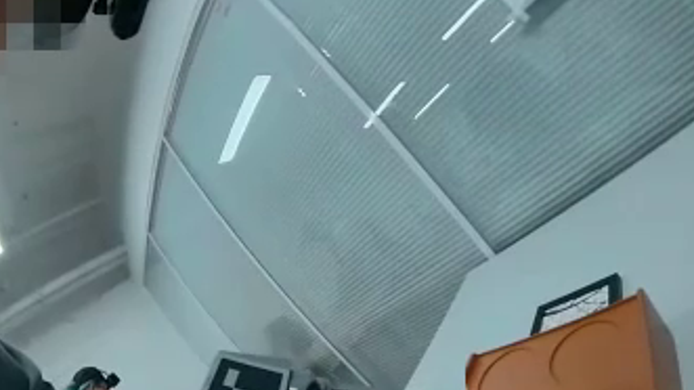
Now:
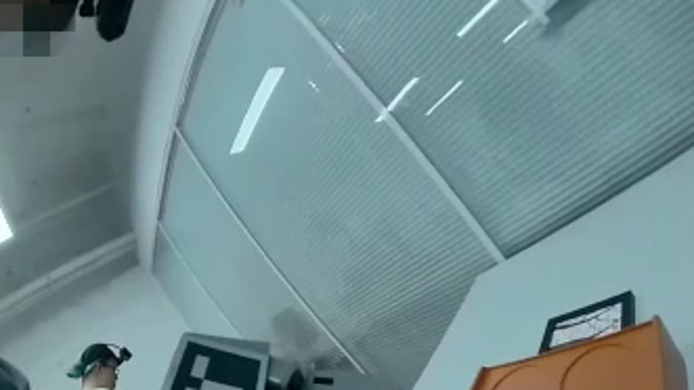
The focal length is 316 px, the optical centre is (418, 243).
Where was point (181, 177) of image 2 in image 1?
[171, 187]
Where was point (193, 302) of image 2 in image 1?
[187, 314]
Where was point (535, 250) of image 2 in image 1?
[524, 243]
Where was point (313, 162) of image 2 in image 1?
[302, 167]
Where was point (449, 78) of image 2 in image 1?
[434, 79]
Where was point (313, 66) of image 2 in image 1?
[300, 72]
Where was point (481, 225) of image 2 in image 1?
[470, 222]
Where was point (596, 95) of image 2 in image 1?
[577, 89]
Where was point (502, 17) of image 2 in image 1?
[483, 18]
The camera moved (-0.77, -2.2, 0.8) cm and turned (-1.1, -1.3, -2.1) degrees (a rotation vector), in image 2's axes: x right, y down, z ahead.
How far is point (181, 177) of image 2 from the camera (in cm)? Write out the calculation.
Same point in image 1: (171, 187)
Lens distortion: too large to triangulate
Depth by eye ≈ 175.5 cm
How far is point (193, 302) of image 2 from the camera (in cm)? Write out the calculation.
Same point in image 1: (187, 314)
Lens distortion: too large to triangulate
Depth by eye ≈ 251.1 cm
